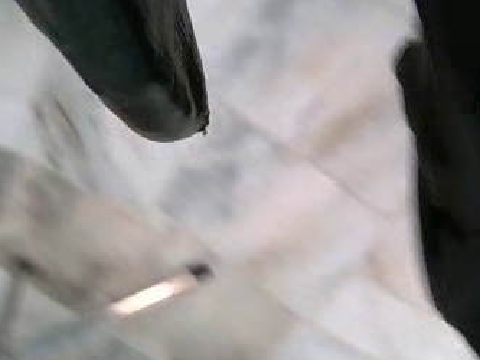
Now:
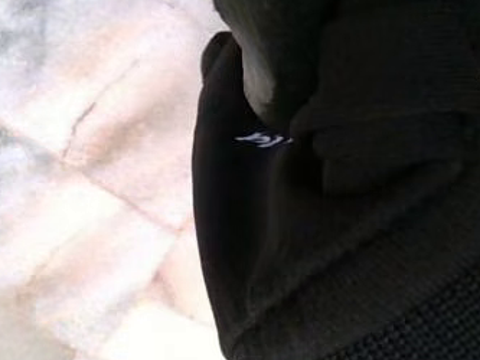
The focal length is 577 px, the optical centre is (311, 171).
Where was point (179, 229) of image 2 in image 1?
[391, 215]
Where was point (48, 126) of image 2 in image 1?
[281, 118]
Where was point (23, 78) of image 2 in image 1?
[265, 78]
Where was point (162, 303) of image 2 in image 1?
[372, 281]
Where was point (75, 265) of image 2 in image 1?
[300, 240]
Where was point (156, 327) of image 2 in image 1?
[366, 301]
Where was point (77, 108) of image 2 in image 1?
[306, 103]
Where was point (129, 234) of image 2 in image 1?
[346, 215]
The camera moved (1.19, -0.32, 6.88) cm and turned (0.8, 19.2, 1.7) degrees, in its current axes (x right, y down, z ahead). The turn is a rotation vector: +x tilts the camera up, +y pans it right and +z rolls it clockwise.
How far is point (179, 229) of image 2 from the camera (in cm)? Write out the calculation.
Match in image 1: (391, 215)
Lens distortion: small
Corrected for the turn = (391, 215) rotated by (-0.8, -19.2, -1.7) degrees = (197, 224)
Shift in x = 197 - 179 = 18 px
Pixels from centre = 197 - 311 = -114 px
Depth = (focal length * move right - pixels from centre * move ahead) / shift = (577 * 1.19 - (-114) * 6.88) / 18 = (686.63 - (-784.32)) / 18 = 1470.95 / 18 = 81.7 cm
